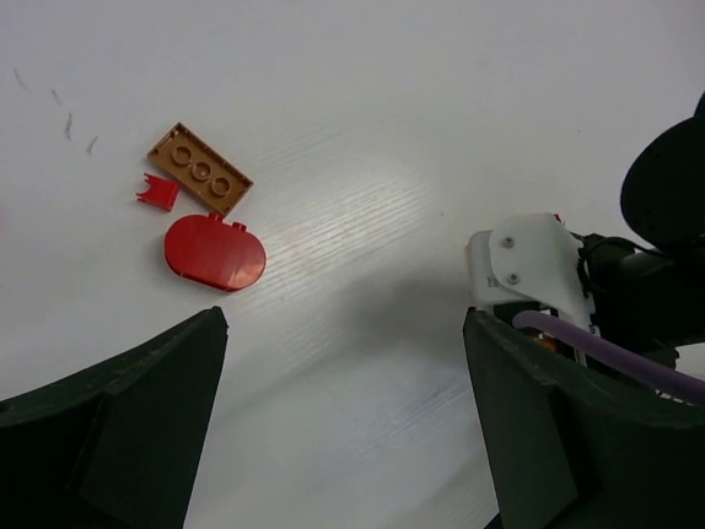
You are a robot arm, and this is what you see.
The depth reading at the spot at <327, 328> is 36 centimeters.
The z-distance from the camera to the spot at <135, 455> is 9 centimeters.
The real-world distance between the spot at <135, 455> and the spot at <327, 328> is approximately 26 centimeters.
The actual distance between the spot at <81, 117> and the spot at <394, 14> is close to 26 centimeters.
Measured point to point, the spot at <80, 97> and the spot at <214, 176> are 10 centimeters apart.
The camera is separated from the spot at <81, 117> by 31 centimeters.
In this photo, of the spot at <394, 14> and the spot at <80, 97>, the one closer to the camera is the spot at <80, 97>.
